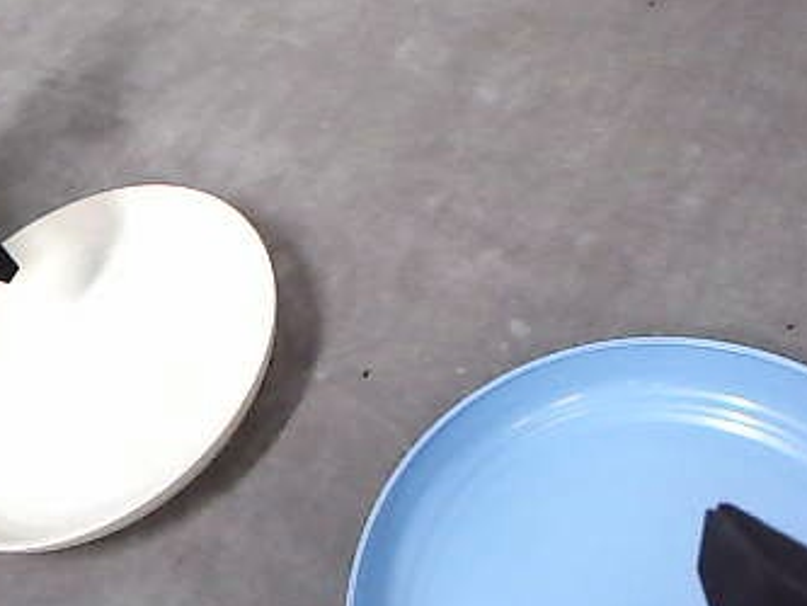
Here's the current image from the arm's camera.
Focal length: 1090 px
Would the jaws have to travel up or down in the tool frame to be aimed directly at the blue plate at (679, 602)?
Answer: For pointing at the blue plate at (679, 602), the required vertical shift in the end effector's frame is down.
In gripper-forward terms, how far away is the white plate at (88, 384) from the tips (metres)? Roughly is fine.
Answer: I'd say 0.36 m.
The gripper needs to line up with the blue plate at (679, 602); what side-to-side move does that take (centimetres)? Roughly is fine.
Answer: I'd say 12 cm to the right.
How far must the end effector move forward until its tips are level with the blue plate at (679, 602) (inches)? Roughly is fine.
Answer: Around 8 in forward.
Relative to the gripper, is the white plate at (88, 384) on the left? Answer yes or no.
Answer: Yes
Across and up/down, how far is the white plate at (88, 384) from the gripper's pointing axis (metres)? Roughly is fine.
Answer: Go 0.10 m to the left and 0.16 m down.
